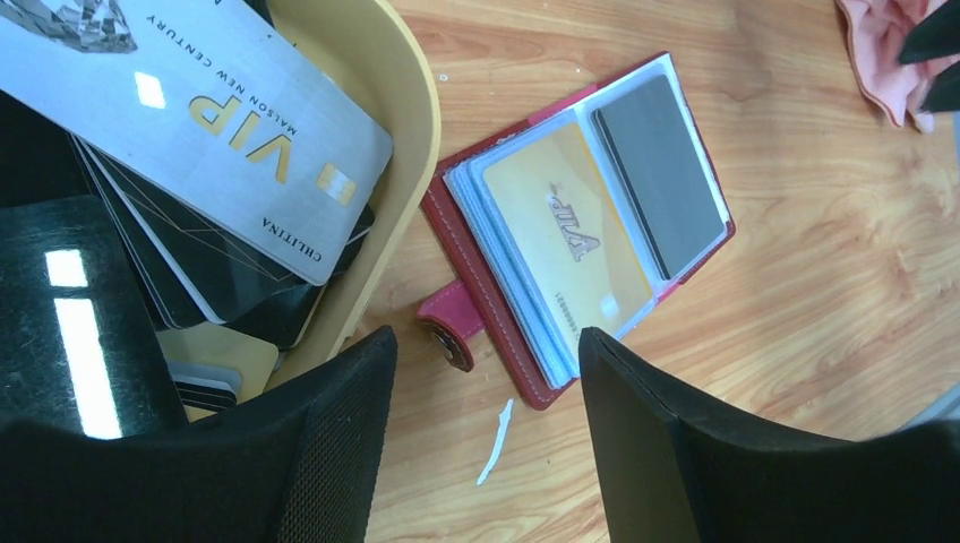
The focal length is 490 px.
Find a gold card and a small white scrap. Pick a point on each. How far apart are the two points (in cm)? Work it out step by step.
Gold card: pixel (545, 181), depth ~ 19.0 cm
Small white scrap: pixel (508, 410), depth ~ 19.2 cm
Gap across the image ~ 9.0 cm
Depth gap = 19.2 - 19.0 = 0.2 cm
Distance = sqrt(gap across the image**2 + depth gap**2) = sqrt(9.0**2 + 0.2**2) = 9.0 cm
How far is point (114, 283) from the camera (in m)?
0.11
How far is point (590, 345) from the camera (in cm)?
13.0
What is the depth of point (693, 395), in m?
0.09
